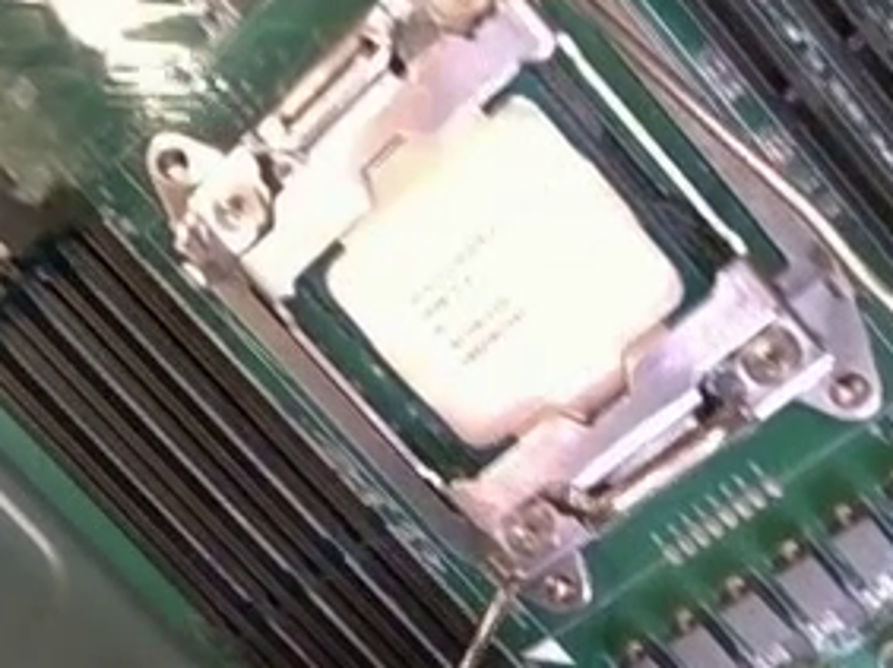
Question: How far back from the lens is the small square cpu (cm)? A rough figure will do. Reply in plain English.
Answer: Relative to the camera, the small square cpu sits at a depth of 19 centimeters.

Question: how wide would u say the small square cpu is
Give it in cm. A rough figure will do. Reply in plain English.
Answer: Edge to edge, the small square cpu spans 4 centimeters.

Question: How far does the thin silvery cpu cover lie from the point of view of this shot (cm)? A rough figure will do. Reply in plain English.
Answer: Looking through the camera, the thin silvery cpu cover is about 19 centimeters away.

Question: Estimate the distance that separates the small square cpu near (482, 292) and the thin silvery cpu cover near (615, 444). Give it in cm. A rough figure will do. Reply in plain English.
Answer: Between the small square cpu and the thin silvery cpu cover, the distance is 3 centimeters.

